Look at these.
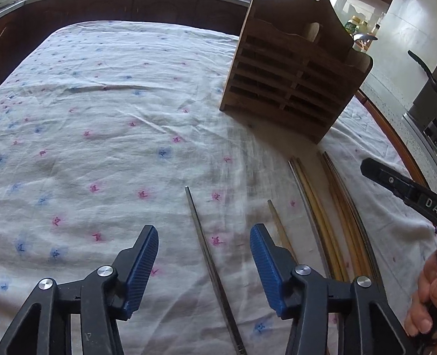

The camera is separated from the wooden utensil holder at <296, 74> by 21.9 centimetres.
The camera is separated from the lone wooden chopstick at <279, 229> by 18.8 centimetres.
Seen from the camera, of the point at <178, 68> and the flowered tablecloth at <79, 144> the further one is the point at <178, 68>.
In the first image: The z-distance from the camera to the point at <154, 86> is 26.0 centimetres.
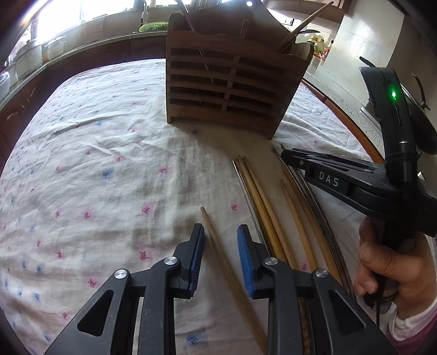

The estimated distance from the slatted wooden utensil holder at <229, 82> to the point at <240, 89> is 1.6 centimetres.
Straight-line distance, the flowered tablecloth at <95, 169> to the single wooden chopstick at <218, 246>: 15.2 centimetres.
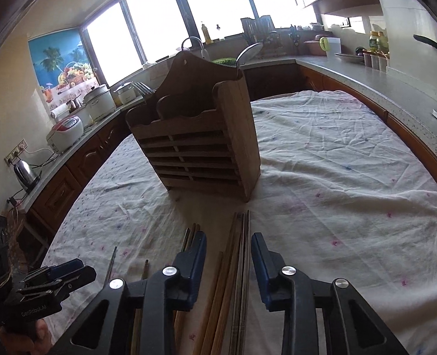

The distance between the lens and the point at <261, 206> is 19.2 centimetres.
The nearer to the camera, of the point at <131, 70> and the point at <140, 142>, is the point at <140, 142>.
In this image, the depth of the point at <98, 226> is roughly 25.1 centimetres.
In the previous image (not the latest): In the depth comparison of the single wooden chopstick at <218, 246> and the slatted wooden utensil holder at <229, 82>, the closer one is the single wooden chopstick.
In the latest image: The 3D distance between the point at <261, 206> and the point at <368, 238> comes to 12.0 centimetres.
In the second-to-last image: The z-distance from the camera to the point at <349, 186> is 11.0 centimetres.
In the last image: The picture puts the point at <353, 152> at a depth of 20.8 centimetres.
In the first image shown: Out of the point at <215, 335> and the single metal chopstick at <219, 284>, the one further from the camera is the single metal chopstick at <219, 284>.
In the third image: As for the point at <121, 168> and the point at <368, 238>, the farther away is the point at <121, 168>.
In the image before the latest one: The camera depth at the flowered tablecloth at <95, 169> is 14.8 centimetres.
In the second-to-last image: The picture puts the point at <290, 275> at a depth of 6.7 centimetres.
